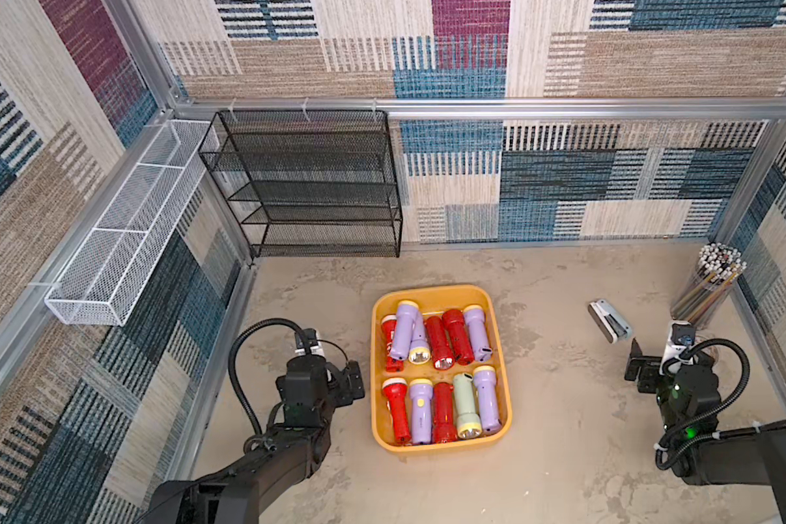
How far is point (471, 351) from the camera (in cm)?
99.9
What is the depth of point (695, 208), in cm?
119.9
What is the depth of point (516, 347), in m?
1.042
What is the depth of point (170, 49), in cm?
87.8
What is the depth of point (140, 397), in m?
0.860
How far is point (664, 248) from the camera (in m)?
1.249
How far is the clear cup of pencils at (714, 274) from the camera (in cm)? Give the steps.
Edges: (700, 303), (729, 245)
Actual size ~ 12.2 cm
Apparent size = sqrt((729 - 700)**2 + (303 - 245)**2) = 65 px
Focal length ~ 490 px
Depth = focal length * actual size / apparent size = 490 * 12.2 / 65 = 92.0 cm
